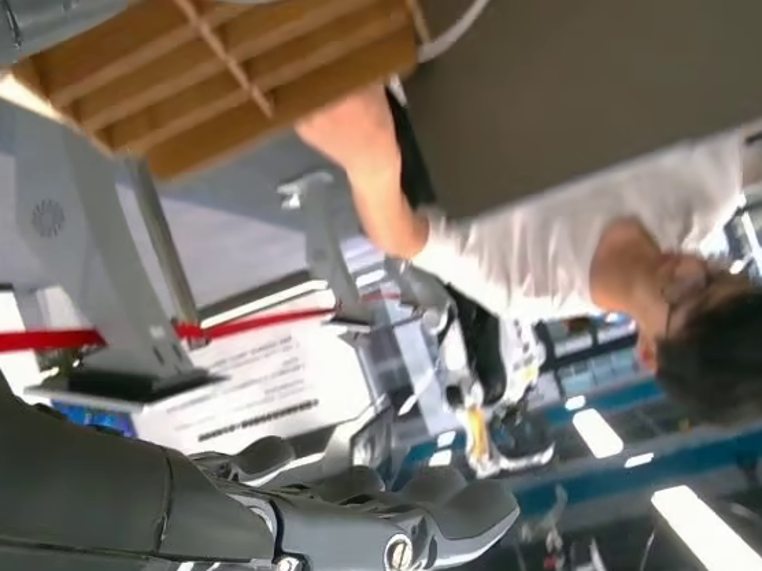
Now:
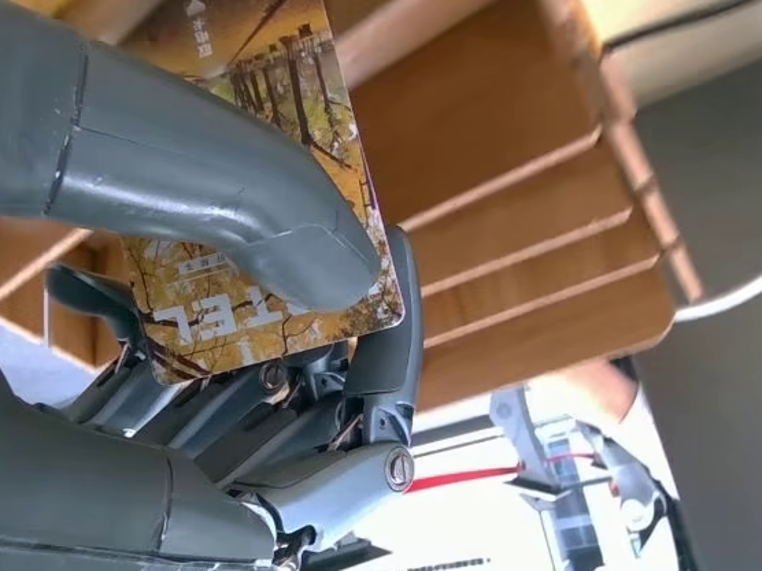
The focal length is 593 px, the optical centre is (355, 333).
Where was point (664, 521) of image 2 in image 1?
[455, 323]
